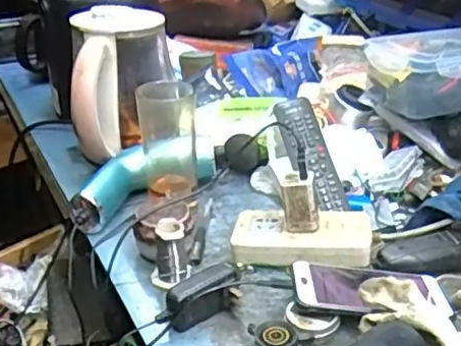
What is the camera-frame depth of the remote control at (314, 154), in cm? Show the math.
Opposite edges: (287, 100), (329, 210)
Physical span parallel to the image plane ~ 14.8 cm
Span in pixels = sqrt((329 - 287)**2 + (210 - 100)**2) = 118 px
Focal length ~ 610 px
Depth = focal length * physical span / span in pixels = 610 * 14.8 / 118 = 76.5 cm
